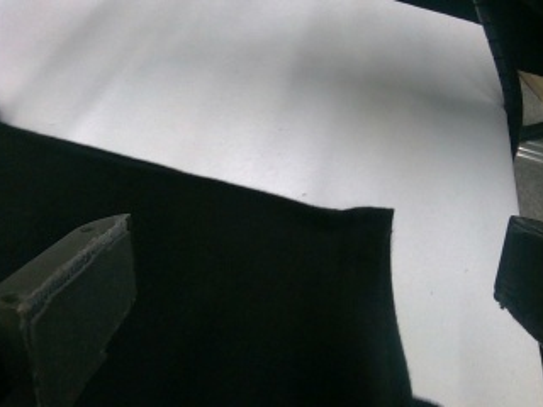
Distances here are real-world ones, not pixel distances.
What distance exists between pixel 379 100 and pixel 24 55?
213mm

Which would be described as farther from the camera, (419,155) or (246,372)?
(419,155)

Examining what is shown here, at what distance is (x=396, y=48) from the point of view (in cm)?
26.1

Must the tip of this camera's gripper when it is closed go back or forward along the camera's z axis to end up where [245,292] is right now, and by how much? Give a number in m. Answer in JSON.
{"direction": "forward", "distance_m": 0.039}

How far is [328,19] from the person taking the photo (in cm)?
26.9

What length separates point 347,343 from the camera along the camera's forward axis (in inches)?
5.72

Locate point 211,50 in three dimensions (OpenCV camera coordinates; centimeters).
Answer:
(-3.8, -9.9, 23.7)

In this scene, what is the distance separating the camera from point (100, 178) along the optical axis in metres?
0.177

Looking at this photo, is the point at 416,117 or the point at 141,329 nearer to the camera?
the point at 141,329

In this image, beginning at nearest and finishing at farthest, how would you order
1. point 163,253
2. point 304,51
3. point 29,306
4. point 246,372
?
point 29,306
point 246,372
point 163,253
point 304,51

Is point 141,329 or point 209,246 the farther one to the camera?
point 209,246

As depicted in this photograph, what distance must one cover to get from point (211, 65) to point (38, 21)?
0.111 m

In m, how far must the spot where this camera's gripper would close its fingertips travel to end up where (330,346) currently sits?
0.059

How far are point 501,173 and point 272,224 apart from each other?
14.2 centimetres

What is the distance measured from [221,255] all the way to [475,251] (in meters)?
0.126

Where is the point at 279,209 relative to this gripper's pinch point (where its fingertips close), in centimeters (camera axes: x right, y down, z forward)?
(-1.0, -0.5, 6.3)

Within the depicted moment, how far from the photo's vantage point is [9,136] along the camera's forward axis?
18.4cm

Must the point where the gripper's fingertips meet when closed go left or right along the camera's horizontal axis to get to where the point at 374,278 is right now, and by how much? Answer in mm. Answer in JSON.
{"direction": "right", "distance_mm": 32}

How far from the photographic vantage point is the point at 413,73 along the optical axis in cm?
24.8

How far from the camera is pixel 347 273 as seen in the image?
161 mm

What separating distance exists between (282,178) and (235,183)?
0.082 feet

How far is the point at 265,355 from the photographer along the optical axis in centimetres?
13.9

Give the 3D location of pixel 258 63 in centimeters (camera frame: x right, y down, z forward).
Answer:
(-0.8, -9.0, 23.6)

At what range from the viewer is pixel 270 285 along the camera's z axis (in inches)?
6.07

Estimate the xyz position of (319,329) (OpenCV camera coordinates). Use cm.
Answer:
(2.0, 5.1, 14.7)

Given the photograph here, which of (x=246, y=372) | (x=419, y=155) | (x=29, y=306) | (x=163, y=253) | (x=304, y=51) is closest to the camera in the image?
(x=29, y=306)
